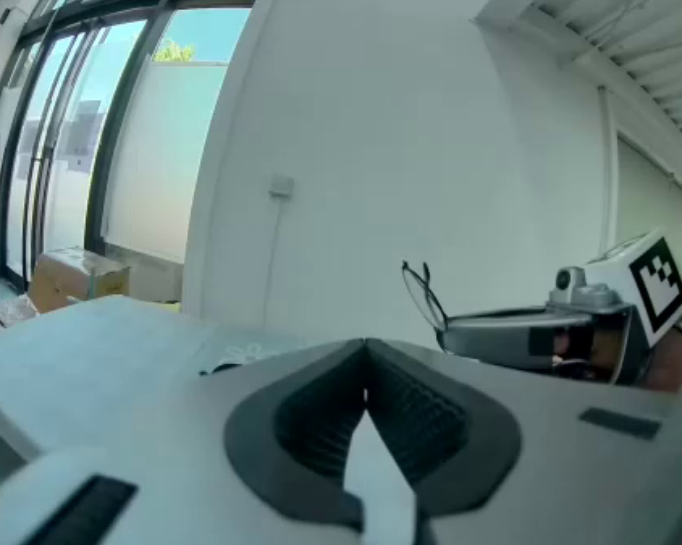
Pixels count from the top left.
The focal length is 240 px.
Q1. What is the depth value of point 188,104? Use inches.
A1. 46.0 in

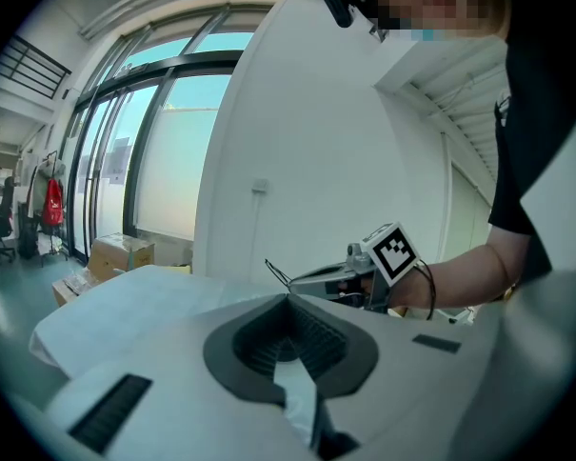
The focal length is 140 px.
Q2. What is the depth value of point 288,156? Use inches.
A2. 33.5 in

